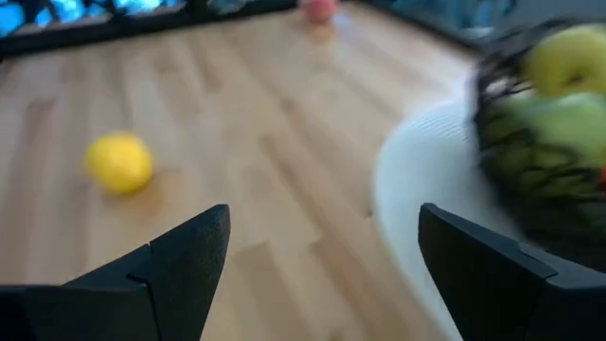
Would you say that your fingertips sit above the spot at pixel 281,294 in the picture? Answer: yes
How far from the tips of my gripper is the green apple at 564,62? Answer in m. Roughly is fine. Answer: around 0.23 m
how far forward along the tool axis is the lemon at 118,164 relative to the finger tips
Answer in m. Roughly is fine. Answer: around 0.17 m
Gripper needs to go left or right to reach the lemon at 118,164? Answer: left
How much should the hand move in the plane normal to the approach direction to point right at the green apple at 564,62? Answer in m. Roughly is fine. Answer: 0.18 m to the right, then 0.05 m up
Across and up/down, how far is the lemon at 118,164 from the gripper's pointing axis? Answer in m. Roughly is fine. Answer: 0.18 m to the left, then 0.04 m down
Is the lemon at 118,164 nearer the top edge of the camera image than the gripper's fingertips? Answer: yes
